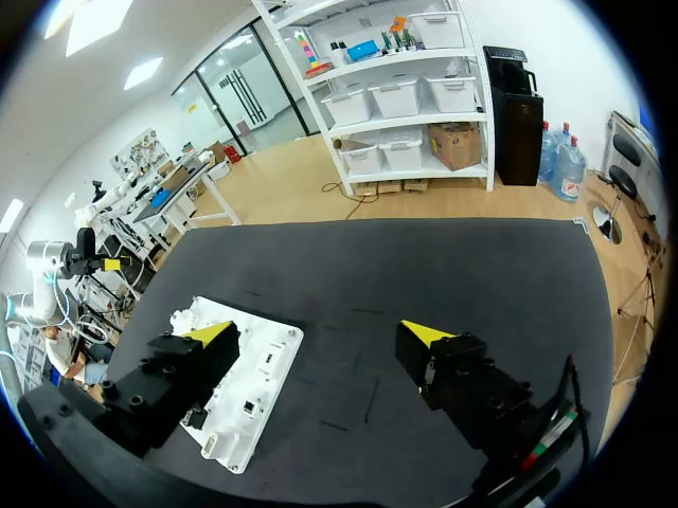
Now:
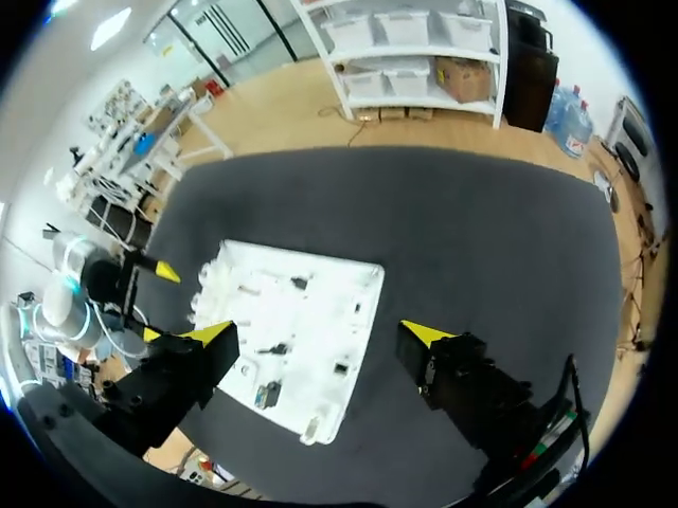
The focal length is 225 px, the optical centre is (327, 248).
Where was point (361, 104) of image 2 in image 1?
[360, 180]
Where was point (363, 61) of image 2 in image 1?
[361, 136]
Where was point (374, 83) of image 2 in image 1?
[371, 158]
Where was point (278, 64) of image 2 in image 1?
[291, 137]
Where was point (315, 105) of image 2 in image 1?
[320, 180]
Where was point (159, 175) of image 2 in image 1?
[172, 231]
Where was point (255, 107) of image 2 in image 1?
[267, 178]
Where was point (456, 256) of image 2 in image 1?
[372, 321]
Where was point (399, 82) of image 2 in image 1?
[394, 155]
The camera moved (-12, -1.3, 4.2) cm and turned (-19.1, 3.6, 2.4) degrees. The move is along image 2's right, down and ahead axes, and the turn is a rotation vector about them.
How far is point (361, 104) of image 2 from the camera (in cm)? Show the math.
Same point in image 1: (360, 180)
Lens distortion: too large to triangulate
Depth ≈ 131.9 cm
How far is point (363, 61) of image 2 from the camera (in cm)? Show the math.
Same point in image 1: (361, 136)
Lens distortion: too large to triangulate
Depth ≈ 110.9 cm
